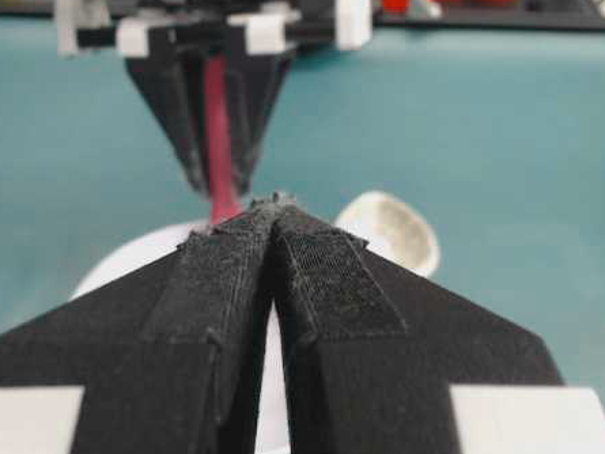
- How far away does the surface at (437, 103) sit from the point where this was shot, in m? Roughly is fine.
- About 0.65 m from the camera.
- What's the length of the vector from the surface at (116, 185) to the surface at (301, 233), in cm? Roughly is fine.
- Roughly 46 cm.
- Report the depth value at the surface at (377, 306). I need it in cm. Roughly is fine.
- Around 7 cm.
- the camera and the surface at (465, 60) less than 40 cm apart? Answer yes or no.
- no
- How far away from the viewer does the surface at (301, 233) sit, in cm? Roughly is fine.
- That's 11 cm.
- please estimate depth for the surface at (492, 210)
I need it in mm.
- I'd estimate 554 mm.
